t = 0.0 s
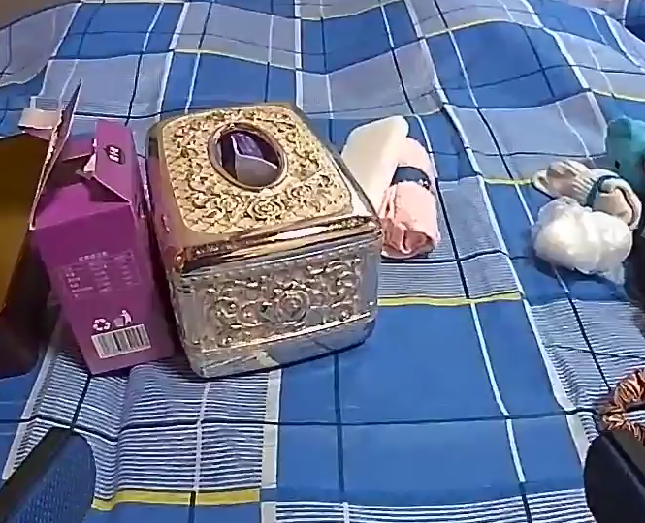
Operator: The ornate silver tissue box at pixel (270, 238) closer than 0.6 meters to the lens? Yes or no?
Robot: yes
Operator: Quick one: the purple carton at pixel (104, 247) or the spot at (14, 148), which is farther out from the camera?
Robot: spot at (14, 148)
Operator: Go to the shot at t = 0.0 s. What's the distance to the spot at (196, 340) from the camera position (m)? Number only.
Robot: 0.33
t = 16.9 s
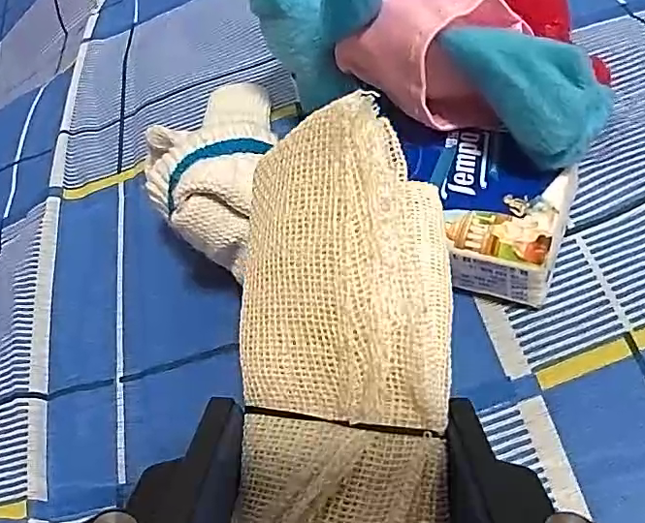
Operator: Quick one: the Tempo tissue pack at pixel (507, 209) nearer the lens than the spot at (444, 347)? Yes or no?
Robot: no
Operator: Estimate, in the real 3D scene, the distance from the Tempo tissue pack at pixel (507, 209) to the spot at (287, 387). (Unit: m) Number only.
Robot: 0.10
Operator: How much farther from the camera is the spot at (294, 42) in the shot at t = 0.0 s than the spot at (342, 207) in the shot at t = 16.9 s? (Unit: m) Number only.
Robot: 0.72
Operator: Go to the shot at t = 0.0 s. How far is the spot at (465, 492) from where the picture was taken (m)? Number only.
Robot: 0.29
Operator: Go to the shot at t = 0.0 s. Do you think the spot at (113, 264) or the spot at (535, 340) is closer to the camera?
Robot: spot at (113, 264)
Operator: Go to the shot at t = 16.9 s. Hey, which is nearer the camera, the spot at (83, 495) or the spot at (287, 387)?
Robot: spot at (287, 387)
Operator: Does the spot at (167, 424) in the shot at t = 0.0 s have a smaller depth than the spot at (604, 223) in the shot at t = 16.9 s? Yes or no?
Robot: no
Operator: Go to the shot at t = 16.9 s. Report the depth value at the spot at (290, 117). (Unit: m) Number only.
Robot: 0.27
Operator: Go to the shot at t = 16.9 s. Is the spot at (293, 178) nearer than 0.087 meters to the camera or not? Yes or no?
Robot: no
